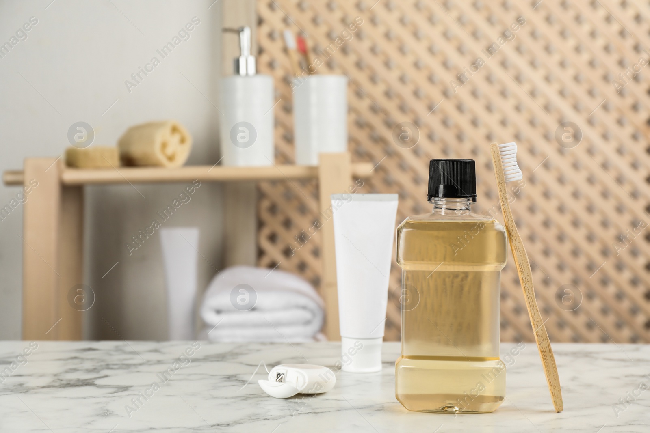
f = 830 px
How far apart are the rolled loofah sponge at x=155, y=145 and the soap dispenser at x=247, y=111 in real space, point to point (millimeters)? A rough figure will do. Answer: About 121 millimetres, straight-line.
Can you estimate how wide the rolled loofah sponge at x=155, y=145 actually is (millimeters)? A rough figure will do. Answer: Around 56 millimetres across.
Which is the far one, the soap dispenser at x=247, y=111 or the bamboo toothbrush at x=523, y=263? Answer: That's the soap dispenser.
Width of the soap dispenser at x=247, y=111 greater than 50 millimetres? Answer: yes
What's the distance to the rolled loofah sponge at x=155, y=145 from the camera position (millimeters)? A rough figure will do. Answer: Approximately 1030 millimetres.
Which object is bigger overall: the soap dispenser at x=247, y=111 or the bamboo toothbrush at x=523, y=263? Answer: It'd be the bamboo toothbrush.
